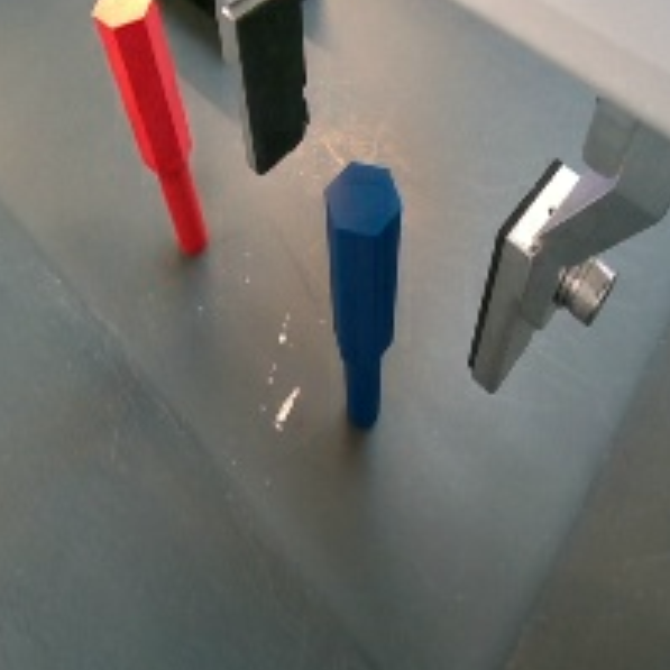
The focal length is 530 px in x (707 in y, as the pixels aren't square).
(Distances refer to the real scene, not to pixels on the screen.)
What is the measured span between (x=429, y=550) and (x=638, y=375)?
116 millimetres

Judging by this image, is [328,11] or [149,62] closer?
[149,62]

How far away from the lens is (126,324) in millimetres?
259

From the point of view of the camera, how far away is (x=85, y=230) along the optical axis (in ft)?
0.937

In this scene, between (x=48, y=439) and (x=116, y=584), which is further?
(x=48, y=439)

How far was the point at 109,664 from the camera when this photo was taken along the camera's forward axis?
5.47 inches

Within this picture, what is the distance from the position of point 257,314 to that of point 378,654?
5.04 inches

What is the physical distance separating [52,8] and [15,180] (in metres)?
0.127

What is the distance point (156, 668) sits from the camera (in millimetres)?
145

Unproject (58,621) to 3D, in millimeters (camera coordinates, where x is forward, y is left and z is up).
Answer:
(141, 74, -58)

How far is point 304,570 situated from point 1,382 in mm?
124

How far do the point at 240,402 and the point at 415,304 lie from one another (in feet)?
0.296

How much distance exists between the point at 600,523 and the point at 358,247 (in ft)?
0.408

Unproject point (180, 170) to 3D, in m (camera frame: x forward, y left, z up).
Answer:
(0.239, 0.070, 0.056)

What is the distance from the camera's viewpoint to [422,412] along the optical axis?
0.760ft

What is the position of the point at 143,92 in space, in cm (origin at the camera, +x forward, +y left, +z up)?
(20.8, 7.5, 7.1)

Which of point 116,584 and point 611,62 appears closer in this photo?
point 611,62

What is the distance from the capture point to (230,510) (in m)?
0.204

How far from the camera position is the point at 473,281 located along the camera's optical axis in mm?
259

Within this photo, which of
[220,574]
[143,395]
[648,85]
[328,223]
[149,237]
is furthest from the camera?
[149,237]

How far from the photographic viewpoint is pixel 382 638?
19.5 cm

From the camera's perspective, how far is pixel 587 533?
0.193 m

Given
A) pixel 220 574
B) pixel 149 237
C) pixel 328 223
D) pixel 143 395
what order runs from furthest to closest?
1. pixel 149 237
2. pixel 143 395
3. pixel 220 574
4. pixel 328 223
